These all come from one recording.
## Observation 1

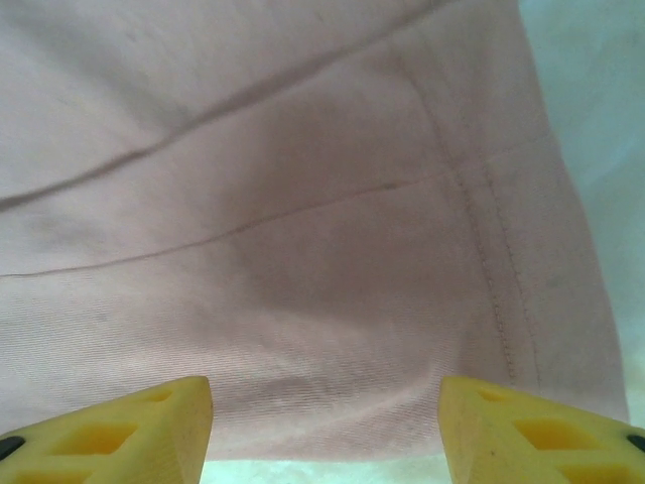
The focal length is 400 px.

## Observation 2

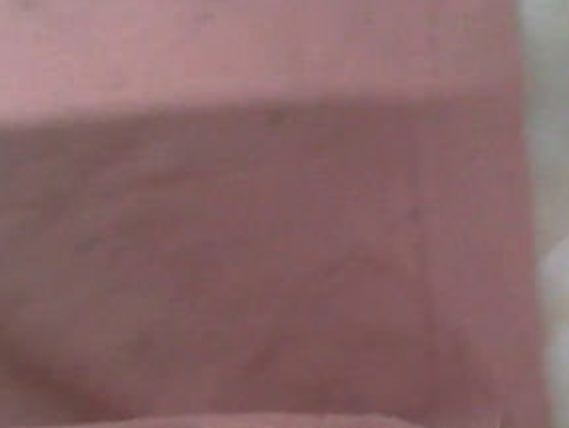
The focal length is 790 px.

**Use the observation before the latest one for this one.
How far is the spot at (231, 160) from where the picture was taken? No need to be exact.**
Looks like 5 inches.

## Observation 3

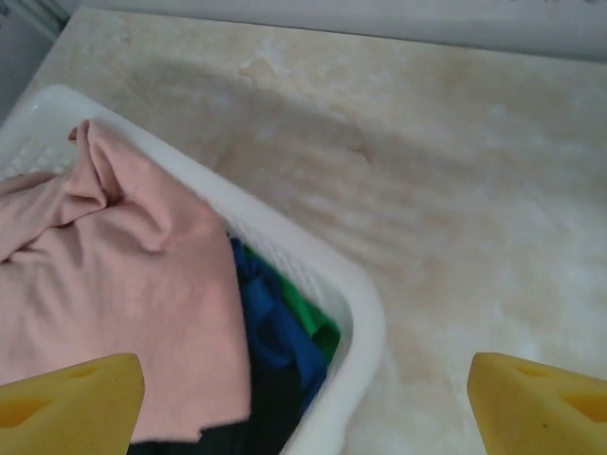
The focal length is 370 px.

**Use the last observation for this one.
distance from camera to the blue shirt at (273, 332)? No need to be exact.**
That's 9 inches.

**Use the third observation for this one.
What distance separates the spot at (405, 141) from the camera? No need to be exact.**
Around 12 inches.

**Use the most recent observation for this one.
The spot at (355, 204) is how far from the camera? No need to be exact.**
Depth: 12 inches.

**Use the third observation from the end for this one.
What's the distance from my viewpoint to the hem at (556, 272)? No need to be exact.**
Close to 4 inches.

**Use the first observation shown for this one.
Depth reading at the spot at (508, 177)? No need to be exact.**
The camera is 4 inches from the spot at (508, 177).

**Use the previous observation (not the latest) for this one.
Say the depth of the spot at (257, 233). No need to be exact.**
Close to 7 inches.

